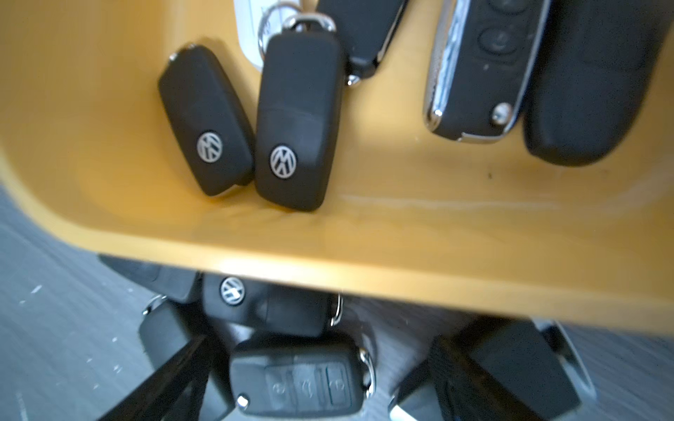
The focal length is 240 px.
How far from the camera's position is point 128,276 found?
0.411 feet

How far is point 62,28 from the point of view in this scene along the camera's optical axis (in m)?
0.078

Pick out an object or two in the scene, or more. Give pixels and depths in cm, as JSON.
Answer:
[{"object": "car key", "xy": [302, 379], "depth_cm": 10.2}]

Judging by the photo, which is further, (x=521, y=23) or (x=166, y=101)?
(x=166, y=101)

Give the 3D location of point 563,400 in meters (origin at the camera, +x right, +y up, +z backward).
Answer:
(0.084, -0.063, -0.084)

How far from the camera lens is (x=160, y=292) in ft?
0.395

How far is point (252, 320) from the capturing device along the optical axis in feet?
0.352

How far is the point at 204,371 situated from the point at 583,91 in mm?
155

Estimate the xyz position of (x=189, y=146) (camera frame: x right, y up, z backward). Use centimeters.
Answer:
(-5.8, 2.6, -10.0)

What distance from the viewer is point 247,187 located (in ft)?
0.345

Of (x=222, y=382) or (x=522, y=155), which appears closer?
(x=522, y=155)

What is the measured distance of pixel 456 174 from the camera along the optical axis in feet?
0.317

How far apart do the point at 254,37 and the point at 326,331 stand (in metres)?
0.120

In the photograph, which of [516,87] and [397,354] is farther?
[397,354]

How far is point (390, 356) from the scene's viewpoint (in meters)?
0.112

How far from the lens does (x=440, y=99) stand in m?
0.079

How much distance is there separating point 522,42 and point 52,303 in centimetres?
28.6
